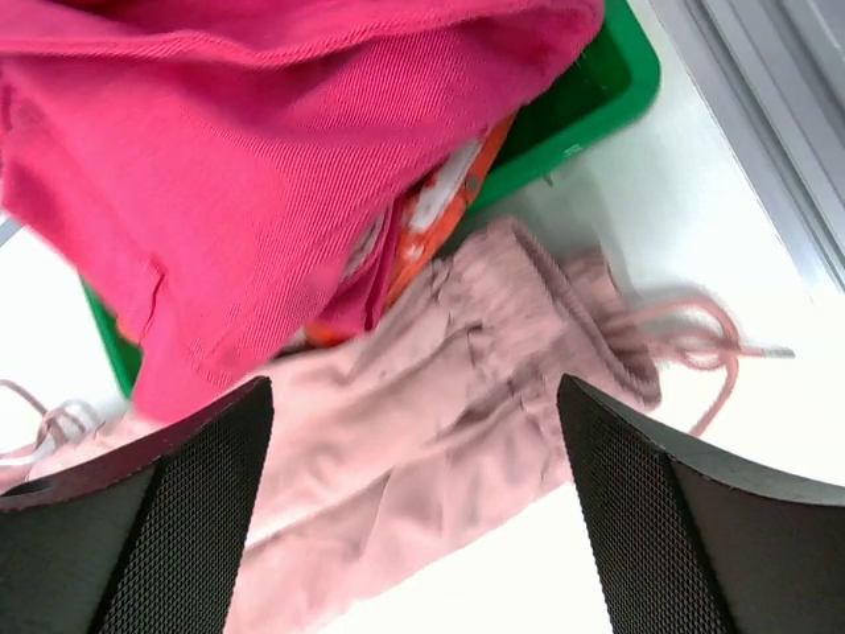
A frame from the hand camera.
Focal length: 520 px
Is the cloth located at (206, 151) to the left or right of the looped drawstring located at (693, 346) in the image?
[a] left
[b] right
Answer: [a] left
Which way in the image, up or down, should the robot move the cloth located at (206, 151) to put it at the looped drawstring located at (693, 346)?
[a] down
[b] up
Answer: [a] down
